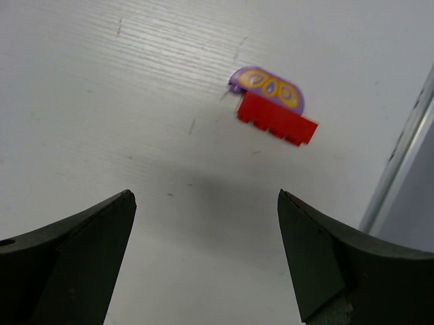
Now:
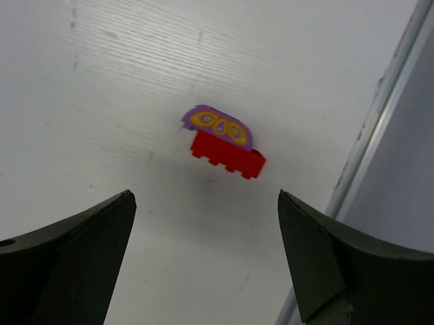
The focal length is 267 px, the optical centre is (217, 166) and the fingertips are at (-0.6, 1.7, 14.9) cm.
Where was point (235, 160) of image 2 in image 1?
[285, 124]
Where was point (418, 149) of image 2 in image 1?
out of view
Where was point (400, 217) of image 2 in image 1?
out of view
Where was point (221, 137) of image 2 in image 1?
[270, 99]
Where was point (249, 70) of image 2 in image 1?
[297, 32]
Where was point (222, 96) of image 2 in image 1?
[269, 61]
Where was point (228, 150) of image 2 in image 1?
[277, 113]
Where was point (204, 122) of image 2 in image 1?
[253, 82]
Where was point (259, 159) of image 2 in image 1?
[310, 123]
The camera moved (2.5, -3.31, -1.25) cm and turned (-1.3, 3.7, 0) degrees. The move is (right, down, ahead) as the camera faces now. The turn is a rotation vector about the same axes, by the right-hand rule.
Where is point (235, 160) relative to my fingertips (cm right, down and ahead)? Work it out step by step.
In image 1: (285, 124)
Lens distortion: small
Corrected for the turn = (285, 124) rotated by (1.3, -3.7, 0) degrees = (267, 118)
Parallax in y = 118 − 160 = -42 px
Pixels from centre = 118 − 166 = -48 px
Depth = (focal length × move down − pixels from centre × move ahead) / parallax = (267 × (-3.31) − (-48) × (-1.25)) / (-42) = (-883.77 − 60) / (-42) = -943.77 / (-42) = 22.5 cm
Right of the camera = (x − centre x) × depth / focal length = (235 − 217) × 22.5 / 267 = 1.5 cm
Down from the camera = (y − centre y) × depth / focal length = (160 − 166) × 22.5 / 267 = -0.5 cm
Offset = (right, down, depth) − fingertips = (1.5, -0.5, 22.5) − (-0.6, 1.7, 14.9) = (2.1, -2.2, 7.6) cm
Between the fingers? no
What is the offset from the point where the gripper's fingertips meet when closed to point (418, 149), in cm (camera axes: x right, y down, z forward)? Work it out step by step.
In image 1: out of view, so can't triangulate
Depth ≈ 25.0 cm
Right of the camera ≈ 19.2 cm
Down from the camera ≈ -1.6 cm
Offset = (right, down, depth) − fingertips = (19.2, -1.6, 25.0) − (-0.6, 1.7, 14.9) = (19.8, -3.3, 10.1) cm
Between the fingers? no
